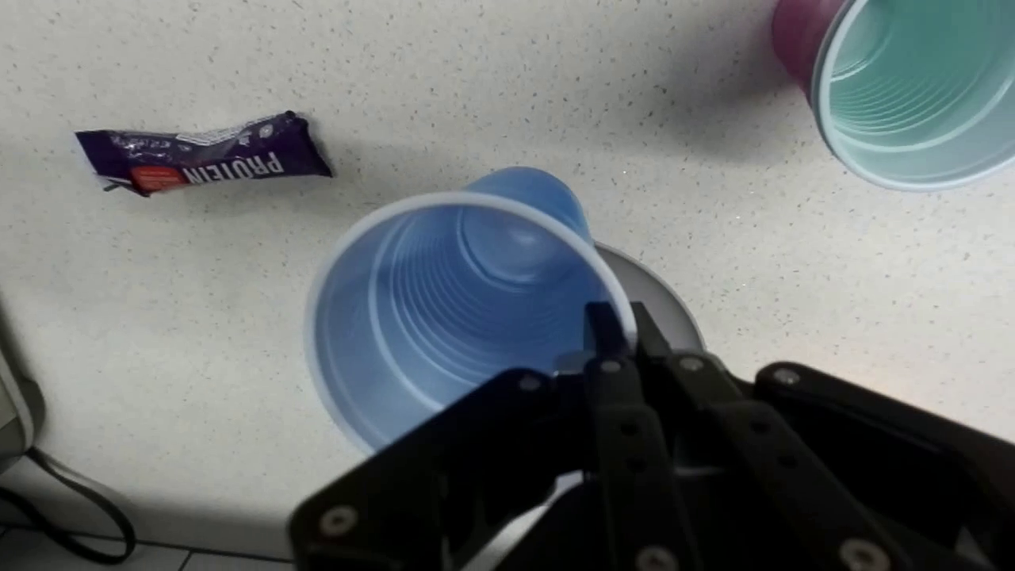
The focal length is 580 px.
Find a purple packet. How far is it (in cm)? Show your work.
Location: (149, 163)
Edges: (93, 166), (313, 144)
Apparent size = sqrt((313 - 93)**2 + (166 - 144)**2) = 221 px
Physical size ~ 14.1 cm
Depth = focal length * physical size / apparent size = 580 * 14.1 / 221 = 37.0 cm
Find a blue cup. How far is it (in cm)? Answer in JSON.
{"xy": [463, 276], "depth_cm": 24.8}
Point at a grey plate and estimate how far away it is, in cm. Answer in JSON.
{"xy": [646, 290], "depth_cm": 39.5}
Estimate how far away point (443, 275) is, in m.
0.24
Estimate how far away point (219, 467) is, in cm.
54.2
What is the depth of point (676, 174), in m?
0.36
